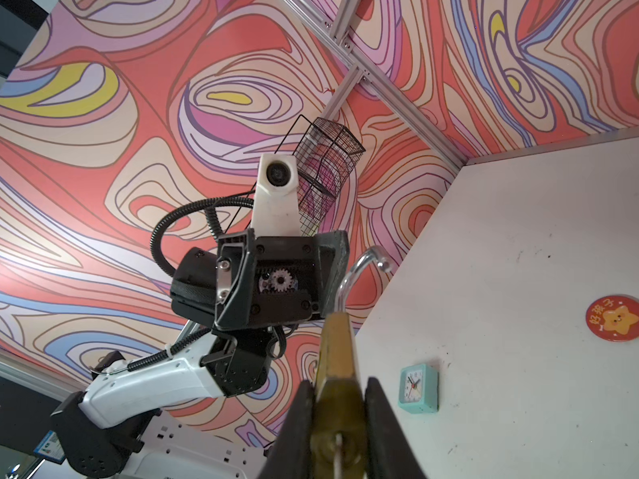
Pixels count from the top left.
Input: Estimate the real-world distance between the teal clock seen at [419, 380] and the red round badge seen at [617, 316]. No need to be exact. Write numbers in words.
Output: ten inches
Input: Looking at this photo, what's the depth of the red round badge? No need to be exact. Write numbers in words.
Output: eleven inches
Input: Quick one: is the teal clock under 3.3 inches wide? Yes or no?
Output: yes
